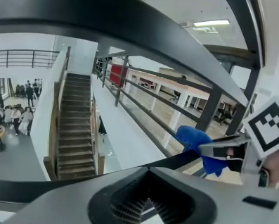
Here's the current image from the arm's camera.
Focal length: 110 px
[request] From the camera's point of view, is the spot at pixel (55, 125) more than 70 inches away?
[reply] yes
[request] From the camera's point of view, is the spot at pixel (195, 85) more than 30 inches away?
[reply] no
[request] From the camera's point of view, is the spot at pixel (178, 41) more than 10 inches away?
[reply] no
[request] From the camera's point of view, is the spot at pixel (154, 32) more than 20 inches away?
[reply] no
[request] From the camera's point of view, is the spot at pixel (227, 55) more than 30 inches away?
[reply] no
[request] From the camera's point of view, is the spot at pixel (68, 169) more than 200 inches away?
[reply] no
